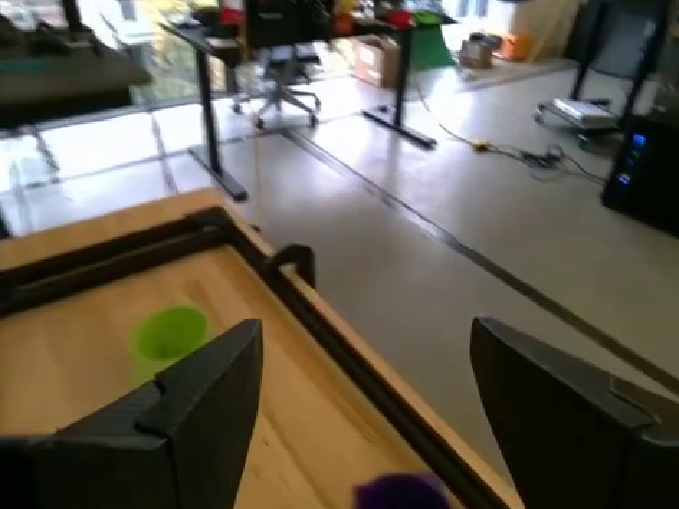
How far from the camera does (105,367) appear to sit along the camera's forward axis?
490mm

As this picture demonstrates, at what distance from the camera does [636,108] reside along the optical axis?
3.585 meters

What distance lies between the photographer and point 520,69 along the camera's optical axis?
16.414 ft

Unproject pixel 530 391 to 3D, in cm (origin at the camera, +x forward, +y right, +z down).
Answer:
(8.2, 3.3, 2.4)

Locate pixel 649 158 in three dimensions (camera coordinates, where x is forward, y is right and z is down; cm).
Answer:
(245.1, 161.5, -49.8)

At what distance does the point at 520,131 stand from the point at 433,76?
144.2cm

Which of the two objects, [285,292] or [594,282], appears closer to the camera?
[285,292]

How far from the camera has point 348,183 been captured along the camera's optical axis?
2.802 meters

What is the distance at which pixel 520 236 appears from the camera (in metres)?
2.372

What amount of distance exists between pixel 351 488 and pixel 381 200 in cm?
231.8

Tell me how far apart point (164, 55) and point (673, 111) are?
10.262ft

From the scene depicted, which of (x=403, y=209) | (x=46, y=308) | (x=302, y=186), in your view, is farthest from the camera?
(x=302, y=186)

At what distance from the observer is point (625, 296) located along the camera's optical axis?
2002mm

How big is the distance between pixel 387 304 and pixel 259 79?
2.408m

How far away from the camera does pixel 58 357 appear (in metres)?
0.498

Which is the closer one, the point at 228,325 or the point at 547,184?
the point at 228,325

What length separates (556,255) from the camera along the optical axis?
2249mm

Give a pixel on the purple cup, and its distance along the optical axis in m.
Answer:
(399, 495), 0.349 m
